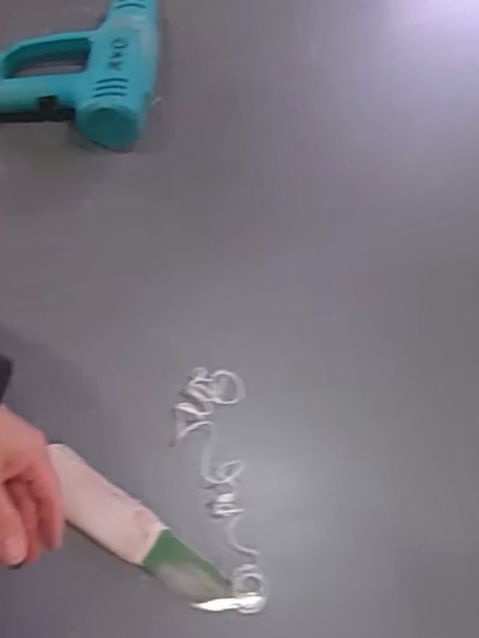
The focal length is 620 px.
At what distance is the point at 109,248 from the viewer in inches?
25.59

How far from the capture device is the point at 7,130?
0.652 metres

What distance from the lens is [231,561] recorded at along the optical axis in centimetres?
57.0

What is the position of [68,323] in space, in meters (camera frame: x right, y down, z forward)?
(-0.177, 0.004, 0.631)

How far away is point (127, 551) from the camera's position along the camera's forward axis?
21.70 inches

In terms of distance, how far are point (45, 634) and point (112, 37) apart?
0.572 m

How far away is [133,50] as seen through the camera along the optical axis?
0.628m

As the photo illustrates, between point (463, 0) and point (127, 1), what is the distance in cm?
50.2

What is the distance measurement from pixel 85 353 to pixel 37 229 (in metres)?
0.140

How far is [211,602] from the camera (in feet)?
1.855

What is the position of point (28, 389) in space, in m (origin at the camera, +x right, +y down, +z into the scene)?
(-0.207, 0.068, 0.603)

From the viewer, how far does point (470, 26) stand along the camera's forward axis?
87.2cm

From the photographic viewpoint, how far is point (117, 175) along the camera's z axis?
66.4 centimetres

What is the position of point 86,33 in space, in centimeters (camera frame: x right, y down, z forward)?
(-17.5, -32.8, 65.7)

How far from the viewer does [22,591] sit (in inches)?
22.28
